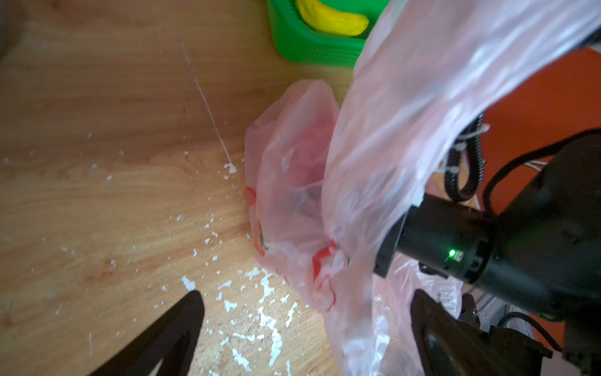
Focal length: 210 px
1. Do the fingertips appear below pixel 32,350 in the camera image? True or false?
False
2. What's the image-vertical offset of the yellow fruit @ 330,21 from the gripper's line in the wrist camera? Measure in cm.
up by 15.5
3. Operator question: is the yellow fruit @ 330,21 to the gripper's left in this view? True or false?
False
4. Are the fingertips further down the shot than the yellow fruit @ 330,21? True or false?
True
